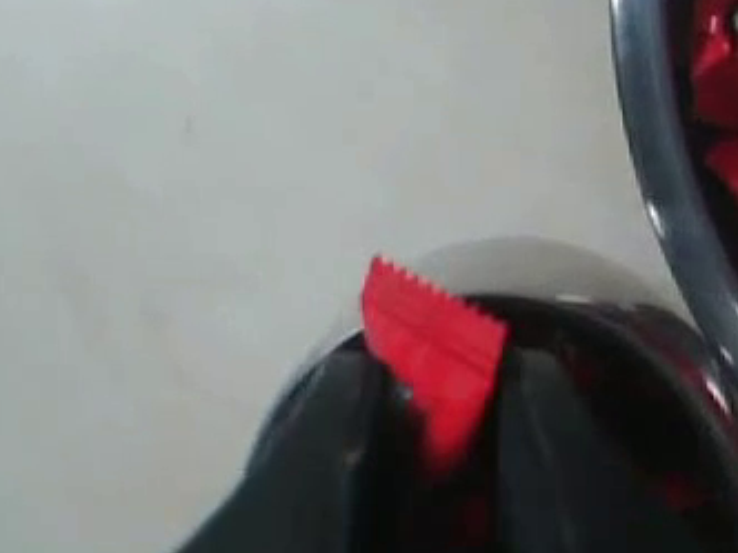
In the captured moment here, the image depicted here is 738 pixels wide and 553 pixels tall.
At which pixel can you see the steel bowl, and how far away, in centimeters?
[643,101], 17.1 centimeters

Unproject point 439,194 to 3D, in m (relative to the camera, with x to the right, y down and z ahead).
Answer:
(0.014, -0.016, 0.219)

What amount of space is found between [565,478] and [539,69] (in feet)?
0.449

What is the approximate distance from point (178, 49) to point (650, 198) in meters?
0.107

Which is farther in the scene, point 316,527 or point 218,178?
point 218,178

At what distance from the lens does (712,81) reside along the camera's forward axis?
0.591ft

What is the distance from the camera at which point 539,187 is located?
0.215 m

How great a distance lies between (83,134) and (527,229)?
95mm

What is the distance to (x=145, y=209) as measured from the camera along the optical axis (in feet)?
0.761

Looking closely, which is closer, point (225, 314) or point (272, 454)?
point (272, 454)

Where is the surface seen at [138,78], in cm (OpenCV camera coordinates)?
(-4.8, -4.2, 23.0)

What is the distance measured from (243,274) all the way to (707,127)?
9.9 cm

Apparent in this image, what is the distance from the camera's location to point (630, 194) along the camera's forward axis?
0.693 feet

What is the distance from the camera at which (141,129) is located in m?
0.231

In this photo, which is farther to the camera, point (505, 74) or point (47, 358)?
point (47, 358)

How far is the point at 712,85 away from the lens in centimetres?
18.0

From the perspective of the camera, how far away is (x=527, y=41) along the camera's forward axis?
0.700 ft

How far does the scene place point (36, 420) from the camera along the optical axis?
0.785 ft
